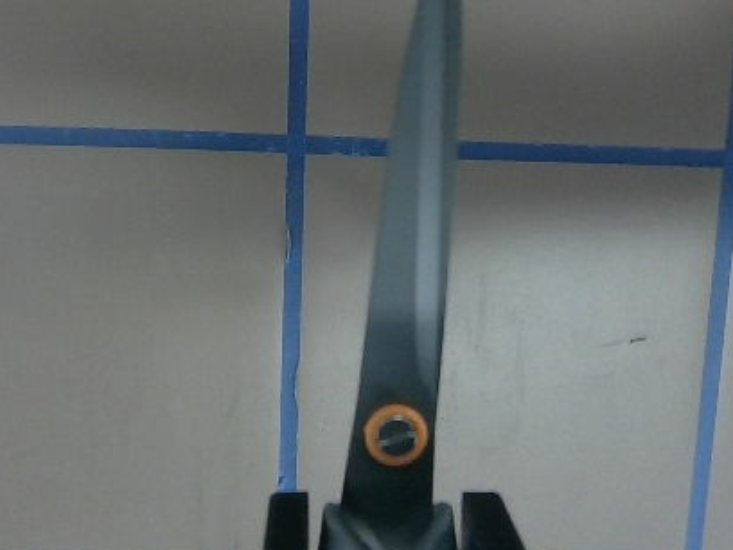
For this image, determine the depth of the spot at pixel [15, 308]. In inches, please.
about 17.7 in
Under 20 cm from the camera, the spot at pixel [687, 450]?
no
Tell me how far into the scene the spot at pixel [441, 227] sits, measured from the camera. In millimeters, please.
about 151 mm
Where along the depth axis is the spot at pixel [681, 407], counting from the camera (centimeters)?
about 48.8 cm
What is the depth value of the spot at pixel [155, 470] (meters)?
about 0.472 m
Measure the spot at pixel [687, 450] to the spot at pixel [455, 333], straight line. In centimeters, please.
about 15.3 cm
